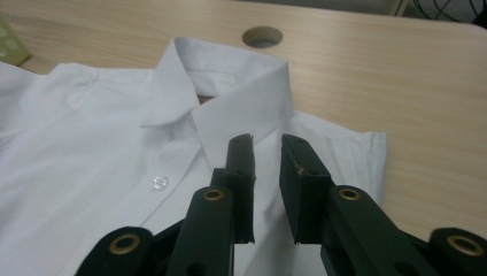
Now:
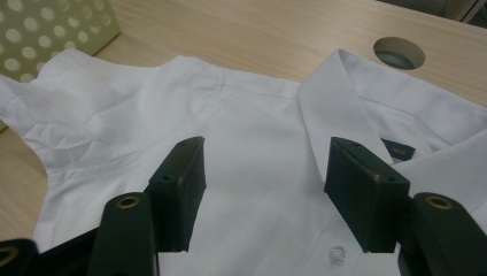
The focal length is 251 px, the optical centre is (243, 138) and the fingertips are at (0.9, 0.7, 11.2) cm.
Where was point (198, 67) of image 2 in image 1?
[74, 69]
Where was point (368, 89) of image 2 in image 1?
[207, 63]
